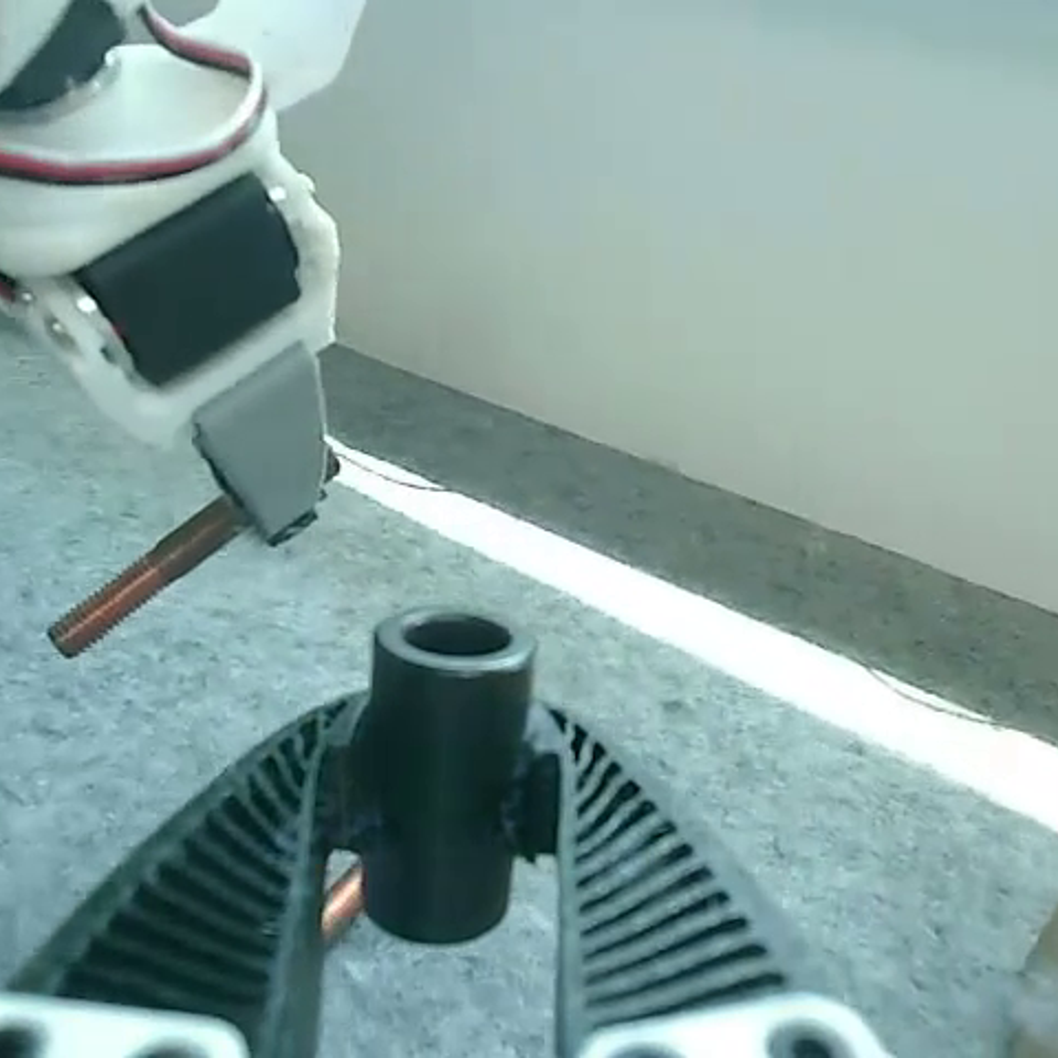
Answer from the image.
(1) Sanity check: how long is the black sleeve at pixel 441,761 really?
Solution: approximately 0.040 metres
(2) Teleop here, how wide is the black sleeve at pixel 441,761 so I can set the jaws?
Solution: approximately 0.020 metres
